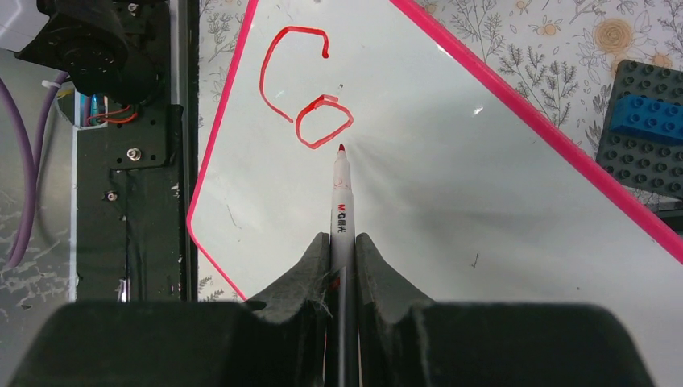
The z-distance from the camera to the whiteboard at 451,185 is 17.3 centimeters.
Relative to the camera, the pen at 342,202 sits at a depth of 14.9 centimeters.
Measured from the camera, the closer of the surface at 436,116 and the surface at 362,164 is the surface at 436,116.
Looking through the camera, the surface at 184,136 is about 39.8 centimeters away.
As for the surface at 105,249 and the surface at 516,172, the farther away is the surface at 105,249.
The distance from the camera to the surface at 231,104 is 23.4 centimeters.
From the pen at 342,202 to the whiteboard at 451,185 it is 5.9 centimeters.
